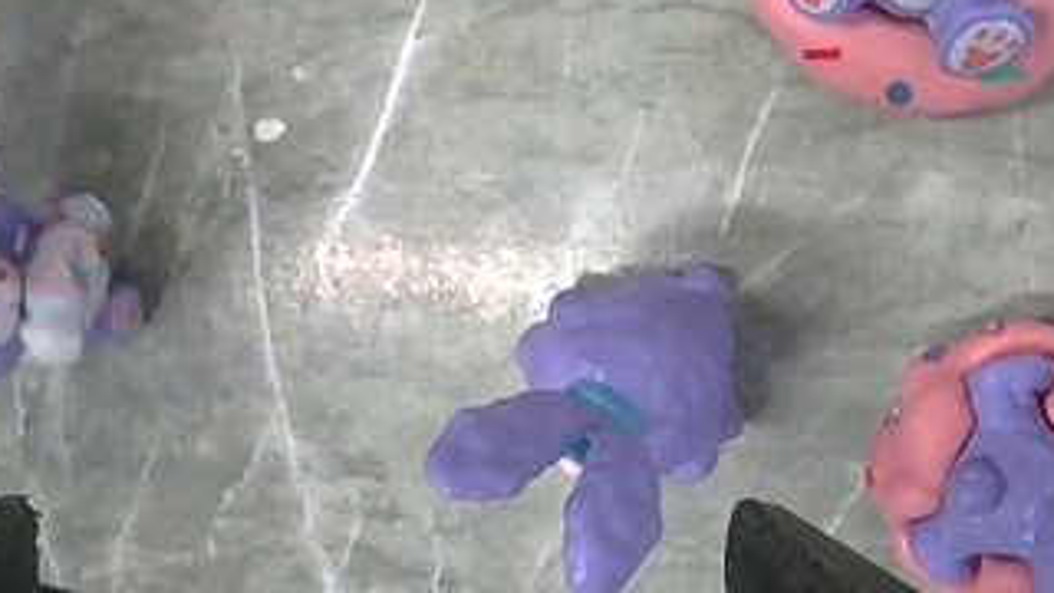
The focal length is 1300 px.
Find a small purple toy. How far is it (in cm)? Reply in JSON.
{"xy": [634, 357], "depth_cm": 22.3}
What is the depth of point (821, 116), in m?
0.248
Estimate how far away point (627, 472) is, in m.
0.205
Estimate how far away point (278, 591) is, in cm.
33.7
